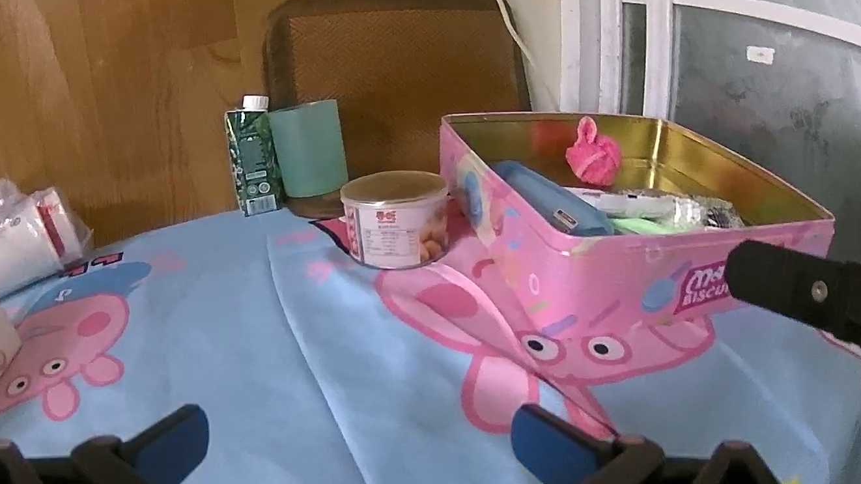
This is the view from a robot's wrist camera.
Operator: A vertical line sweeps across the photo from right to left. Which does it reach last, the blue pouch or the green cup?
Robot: the green cup
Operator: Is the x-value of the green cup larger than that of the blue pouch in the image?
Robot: no
